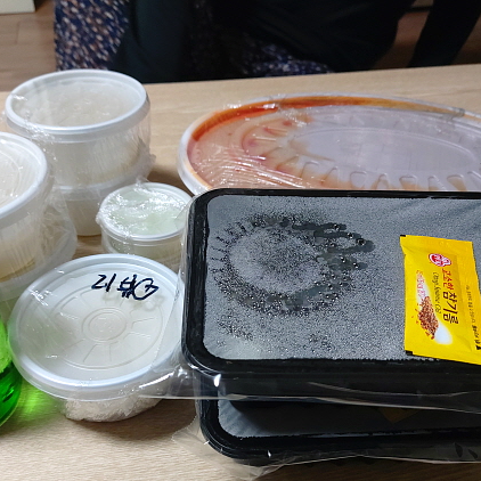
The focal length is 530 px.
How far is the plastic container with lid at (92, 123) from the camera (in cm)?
43.0
